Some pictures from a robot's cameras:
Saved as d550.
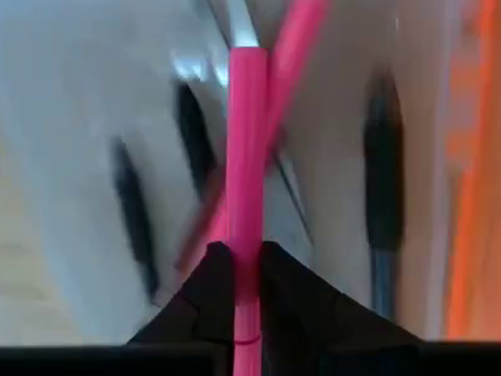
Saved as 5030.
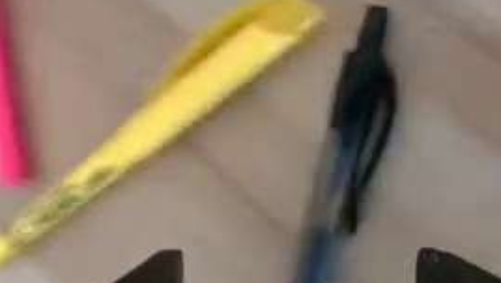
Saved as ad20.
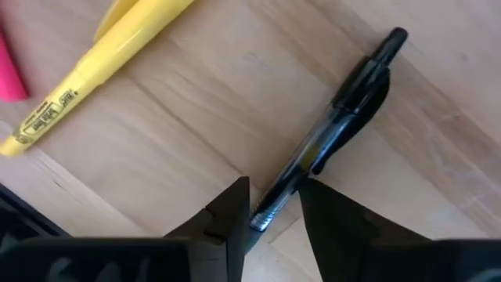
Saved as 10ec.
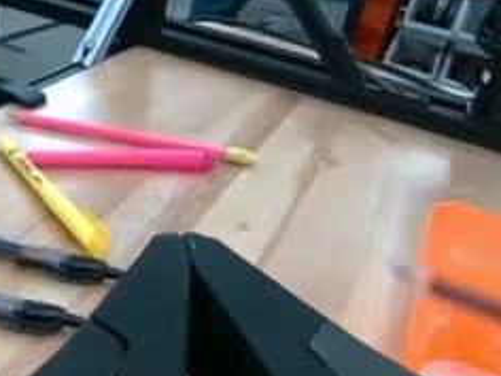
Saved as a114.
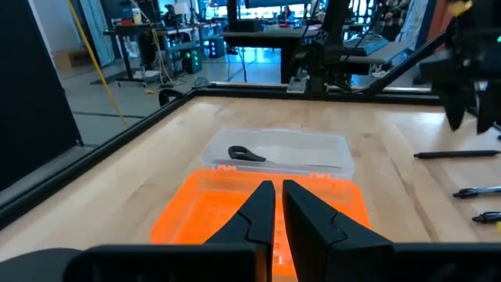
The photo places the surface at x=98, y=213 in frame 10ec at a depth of 39.7 cm.
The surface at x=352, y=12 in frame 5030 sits 14.0 cm from the camera.
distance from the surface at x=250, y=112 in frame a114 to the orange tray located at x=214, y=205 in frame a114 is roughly 36.0 cm
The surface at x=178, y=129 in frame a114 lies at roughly 56.3 cm from the camera.
